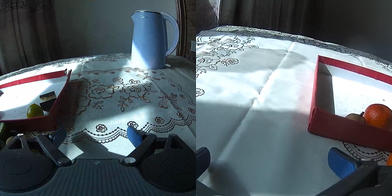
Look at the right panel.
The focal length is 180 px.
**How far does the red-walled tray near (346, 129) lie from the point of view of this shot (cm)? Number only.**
19.0

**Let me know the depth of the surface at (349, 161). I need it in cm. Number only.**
10.6

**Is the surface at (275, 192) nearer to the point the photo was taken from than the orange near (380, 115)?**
Yep

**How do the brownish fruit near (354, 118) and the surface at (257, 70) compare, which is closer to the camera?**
brownish fruit near (354, 118)

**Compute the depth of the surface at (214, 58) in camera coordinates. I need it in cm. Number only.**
32.4

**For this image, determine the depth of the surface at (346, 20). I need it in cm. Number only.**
115.3

